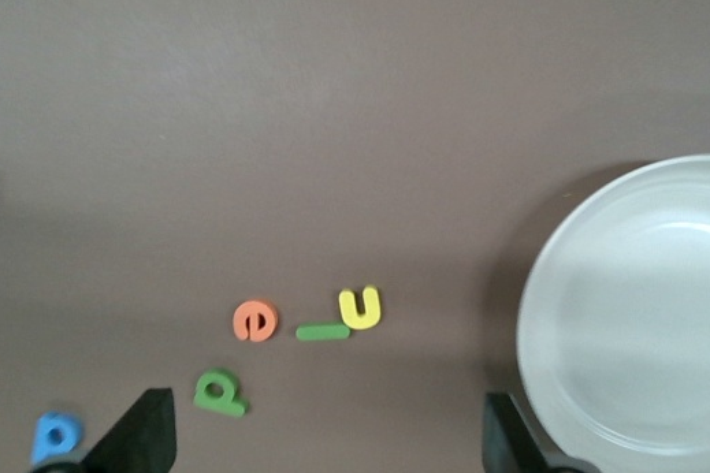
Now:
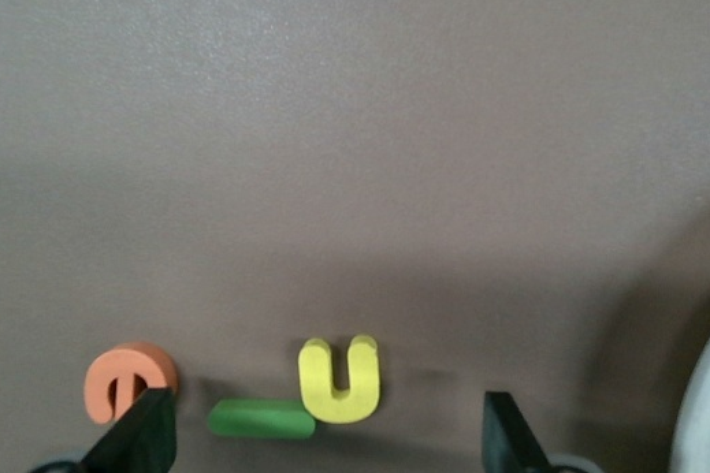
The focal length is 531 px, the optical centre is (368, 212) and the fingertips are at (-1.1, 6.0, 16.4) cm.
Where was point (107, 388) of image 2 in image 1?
[245, 322]
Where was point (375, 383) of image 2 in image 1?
[378, 308]
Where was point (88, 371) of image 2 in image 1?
[234, 314]
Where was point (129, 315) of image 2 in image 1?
[251, 284]
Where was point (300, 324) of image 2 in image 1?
[337, 282]
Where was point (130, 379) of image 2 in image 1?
[256, 316]
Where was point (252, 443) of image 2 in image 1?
[319, 342]
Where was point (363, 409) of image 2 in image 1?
[373, 321]
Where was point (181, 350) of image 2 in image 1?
[278, 300]
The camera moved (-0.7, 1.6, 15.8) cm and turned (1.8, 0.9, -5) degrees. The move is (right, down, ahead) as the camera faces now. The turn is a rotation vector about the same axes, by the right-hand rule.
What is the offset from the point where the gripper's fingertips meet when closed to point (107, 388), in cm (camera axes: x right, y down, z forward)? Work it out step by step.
Same point in image 1: (245, 322)
Lens distortion: small
Without the rotation = (245, 322) rotated by (-1.8, -0.9, 5) degrees = (225, 328)
Shift in x = 225 - 107 = 118 px
Pixels from centre = 225 - 368 = -143 px
Depth = (focal length × move right - pixels from centre × move ahead) / shift = (531 × (-0.7) - (-143) × 15.8) / 118 = (-371.7 - (-2259.4)) / 118 = 1887.7 / 118 = 16.0 cm
Right of the camera ≈ -8.0 cm
Down from the camera ≈ 5.4 cm
Offset = (right, down, depth) - fingertips = (-8.0, 5.4, 16.0) - (-1.1, 6.0, 16.4) = (-6.9, -0.6, -0.4) cm
Between the fingers? no
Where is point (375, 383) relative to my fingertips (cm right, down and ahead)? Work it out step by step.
Same point in image 1: (378, 308)
Lens distortion: small
Without the rotation = (378, 308) rotated by (-1.8, -0.9, 5) degrees = (361, 325)
Shift in y = 325 - 383 = -58 px
Pixels from centre = 325 - 212 = 113 px
Depth = (focal length × move down - pixels from centre × move ahead) / shift = (531 × 1.6 - 113 × 15.8) / (-58) = (849.6 - 1785.4) / (-58) = -935.8 / (-58) = 16.1 cm
Right of the camera = (x - centre x) × depth / focal length = (375 - 368) × 16.1 / 531 = 0.2 cm
Down from the camera = (y - centre y) × depth / focal length = (383 - 212) × 16.1 / 531 = 5.2 cm
Offset = (right, down, depth) - fingertips = (0.2, 5.2, 16.1) - (-1.1, 6.0, 16.4) = (1.3, -0.8, -0.3) cm
Between the fingers? yes
